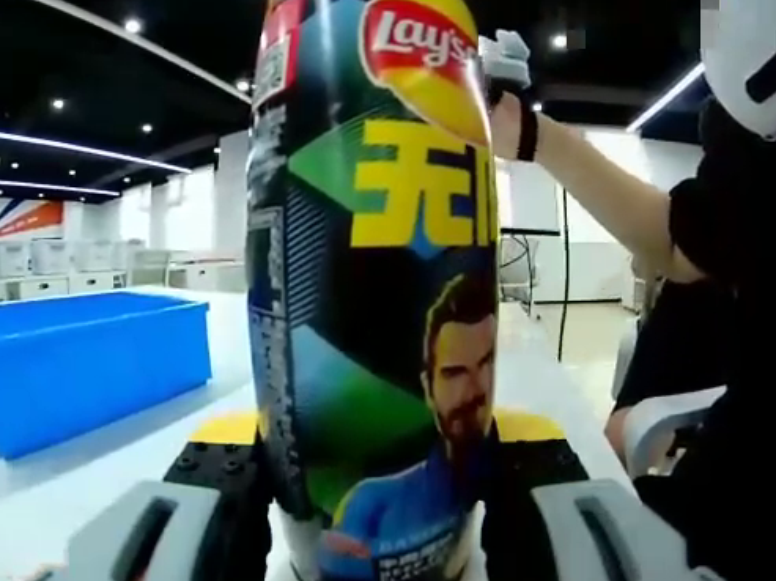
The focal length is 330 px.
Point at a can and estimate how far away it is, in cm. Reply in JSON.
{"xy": [373, 207], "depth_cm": 5.7}
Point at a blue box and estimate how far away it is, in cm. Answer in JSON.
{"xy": [115, 336], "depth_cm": 17.2}
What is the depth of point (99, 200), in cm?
487.0
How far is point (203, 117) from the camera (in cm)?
391.2
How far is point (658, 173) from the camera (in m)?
3.712
